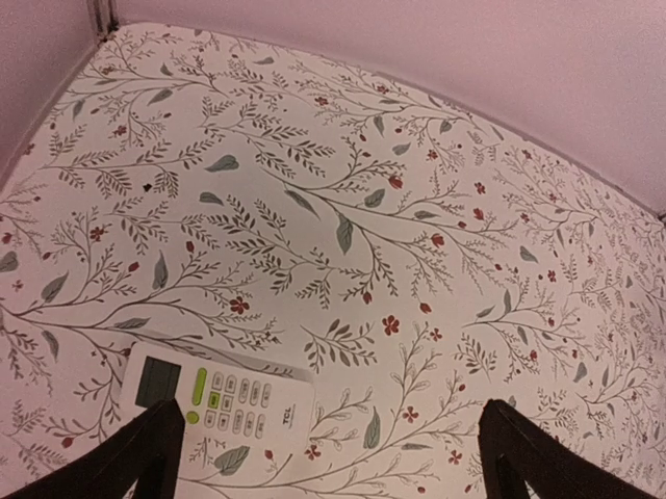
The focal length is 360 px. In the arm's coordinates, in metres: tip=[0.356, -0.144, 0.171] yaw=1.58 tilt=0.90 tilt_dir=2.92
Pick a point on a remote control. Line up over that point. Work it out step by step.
Remote control: pixel (232, 404)
Spot straight below the gripper: (269, 409)
Gap right in the picture ≈ -0.026 m
Gap up in the picture ≈ 0.002 m
Picture right, in the arm's axes = (cos(yaw), sin(yaw)) = (cos(1.58), sin(1.58)) = (-0.009, 1.000)
Picture up, in the arm's axes = (-sin(yaw), cos(yaw)) = (-1.000, -0.009)
Move = gap right · picture right + gap up · picture up = -0.026 · (-0.009, 1.000) + 0.002 · (-1.000, -0.009) = (-0.002, -0.026) m
Goal = tip + move = (0.356, -0.144) + (-0.002, -0.026) = (0.354, -0.170) m
Length of the move = √((-0.002)² + (-0.026)²) = 0.026 m
Lined up before the move (within 0.02 m)? 0.026 ≥ 0.02, so no
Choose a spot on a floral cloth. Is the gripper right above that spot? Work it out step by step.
Floral cloth: pixel (221, 194)
Spot straight below the gripper: (269, 409)
Gap right in the picture ≈ -0.052 m
Gap up in the picture ≈ 0.176 m
Picture right, in the arm's axes = (cos(yaw), sin(yaw)) = (cos(1.58), sin(1.58)) = (-0.009, 1.000)
Picture up, in the arm's axes = (-sin(yaw), cos(yaw)) = (-1.000, -0.009)
Move = gap right · picture right + gap up · picture up = -0.052 · (-0.009, 1.000) + 0.176 · (-1.000, -0.009) = (-0.176, -0.054) m
Goal = tip + move = (0.356, -0.144) + (-0.176, -0.054) = (0.180, -0.198) m
Length of the move = √((-0.176)² + (-0.054)²) = 0.184 m
Lined up (within 0.02 m)? 0.184 ≥ 0.02, so no
